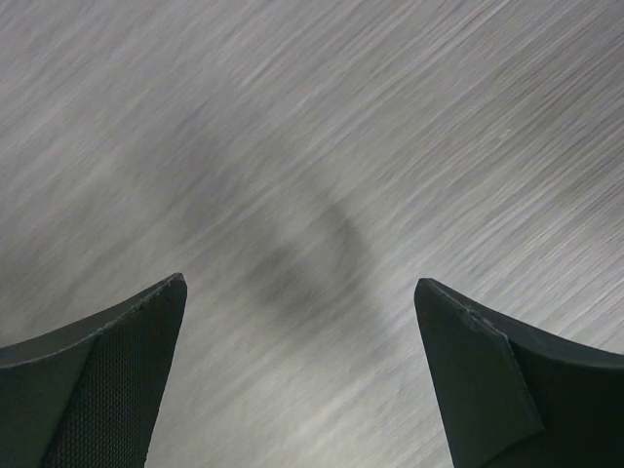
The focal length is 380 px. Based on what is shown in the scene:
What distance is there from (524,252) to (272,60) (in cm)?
16.9

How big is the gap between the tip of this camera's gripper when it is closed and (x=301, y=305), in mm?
59

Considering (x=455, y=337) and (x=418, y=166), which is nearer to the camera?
(x=455, y=337)

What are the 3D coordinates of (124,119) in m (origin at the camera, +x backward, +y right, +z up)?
(-0.196, -0.097, 0.060)

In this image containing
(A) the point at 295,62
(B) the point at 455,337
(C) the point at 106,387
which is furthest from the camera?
(A) the point at 295,62

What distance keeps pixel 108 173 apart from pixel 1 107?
0.206 ft

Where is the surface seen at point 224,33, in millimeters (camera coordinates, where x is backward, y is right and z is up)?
(-195, -45, 104)

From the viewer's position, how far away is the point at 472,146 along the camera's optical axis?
0.203 metres

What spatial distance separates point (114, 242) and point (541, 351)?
0.195 metres

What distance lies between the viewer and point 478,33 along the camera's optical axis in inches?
7.84

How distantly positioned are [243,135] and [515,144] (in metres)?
0.145

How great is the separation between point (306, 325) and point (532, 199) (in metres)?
0.140

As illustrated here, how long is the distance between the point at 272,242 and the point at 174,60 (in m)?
0.106

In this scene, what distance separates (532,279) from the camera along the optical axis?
208 mm

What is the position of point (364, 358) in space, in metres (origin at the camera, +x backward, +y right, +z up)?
(-0.208, 0.028, -0.066)

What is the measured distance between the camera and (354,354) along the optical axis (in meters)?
0.207

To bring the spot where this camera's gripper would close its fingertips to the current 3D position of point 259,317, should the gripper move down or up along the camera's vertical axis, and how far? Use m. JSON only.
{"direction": "down", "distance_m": 0.025}

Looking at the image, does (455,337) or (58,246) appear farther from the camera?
(58,246)

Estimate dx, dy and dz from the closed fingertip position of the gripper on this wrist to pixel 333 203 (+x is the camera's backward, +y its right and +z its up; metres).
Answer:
(-0.053, 0.014, 0.036)

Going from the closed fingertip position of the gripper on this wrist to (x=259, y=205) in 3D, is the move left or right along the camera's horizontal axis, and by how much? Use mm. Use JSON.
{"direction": "left", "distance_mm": 24}

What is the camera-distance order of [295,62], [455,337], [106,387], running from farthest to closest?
1. [295,62]
2. [455,337]
3. [106,387]

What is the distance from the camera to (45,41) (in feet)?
0.631

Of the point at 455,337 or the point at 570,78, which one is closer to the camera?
the point at 455,337

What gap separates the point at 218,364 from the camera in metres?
0.205

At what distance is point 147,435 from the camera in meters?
0.115

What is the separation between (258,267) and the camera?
20.3 centimetres

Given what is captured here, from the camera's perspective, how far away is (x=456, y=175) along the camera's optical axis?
203 mm
